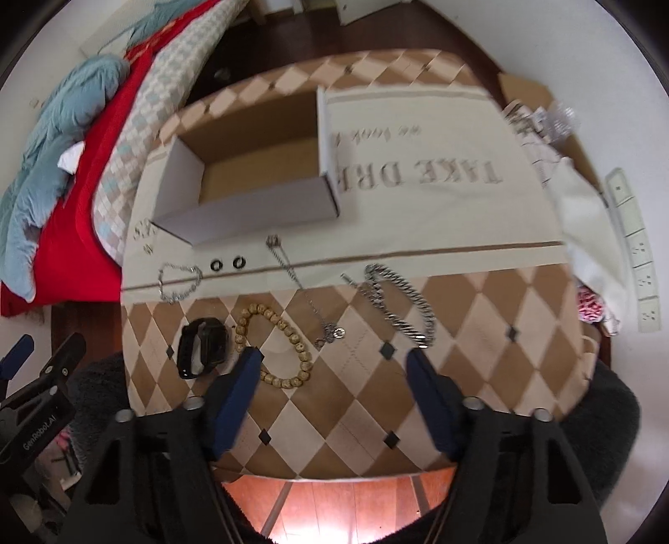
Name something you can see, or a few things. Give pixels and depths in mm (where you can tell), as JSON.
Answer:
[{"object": "tabletop", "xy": [356, 402], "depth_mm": 213}, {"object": "beige wooden bead bracelet", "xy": [274, 343]}, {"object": "black wristwatch", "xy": [203, 347], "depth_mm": 217}, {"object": "open cardboard box", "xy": [251, 168], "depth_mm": 277}, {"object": "cream fabric runner", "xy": [439, 218], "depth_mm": 229}]

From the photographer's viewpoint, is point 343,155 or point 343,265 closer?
point 343,265

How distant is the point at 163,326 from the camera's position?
262 millimetres

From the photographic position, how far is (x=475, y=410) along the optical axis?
0.066 metres

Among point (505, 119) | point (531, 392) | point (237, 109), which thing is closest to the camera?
point (531, 392)

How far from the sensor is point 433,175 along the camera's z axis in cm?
23.8

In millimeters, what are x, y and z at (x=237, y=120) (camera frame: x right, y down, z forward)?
(-106, -183, 232)

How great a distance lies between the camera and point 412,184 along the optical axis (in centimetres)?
24.0

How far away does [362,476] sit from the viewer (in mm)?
197

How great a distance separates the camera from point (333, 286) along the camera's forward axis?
23.5cm

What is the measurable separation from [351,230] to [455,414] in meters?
0.199

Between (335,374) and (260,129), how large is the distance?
0.902 feet

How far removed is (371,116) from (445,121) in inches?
3.69

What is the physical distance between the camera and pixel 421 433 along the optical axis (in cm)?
19.6

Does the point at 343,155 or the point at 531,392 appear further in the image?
the point at 343,155

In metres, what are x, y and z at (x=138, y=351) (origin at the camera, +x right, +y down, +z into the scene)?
(-0.260, 0.089, 0.264)

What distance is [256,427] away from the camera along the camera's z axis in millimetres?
222

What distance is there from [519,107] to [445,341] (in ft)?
2.505
